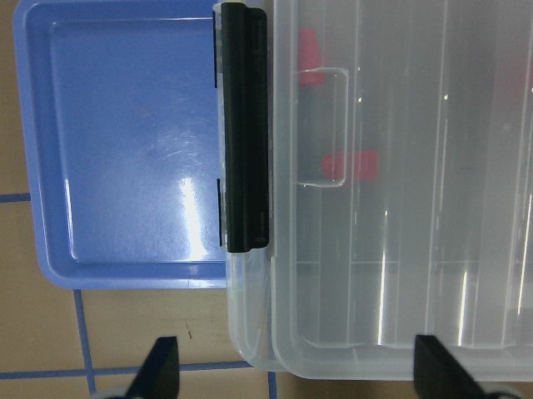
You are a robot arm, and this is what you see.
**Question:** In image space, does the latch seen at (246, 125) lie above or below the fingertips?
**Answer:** Above

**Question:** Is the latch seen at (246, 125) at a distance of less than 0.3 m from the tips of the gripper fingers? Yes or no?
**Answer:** Yes

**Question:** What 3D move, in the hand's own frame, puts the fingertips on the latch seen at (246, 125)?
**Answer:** Left by 0.029 m, up by 0.100 m and forward by 0.131 m

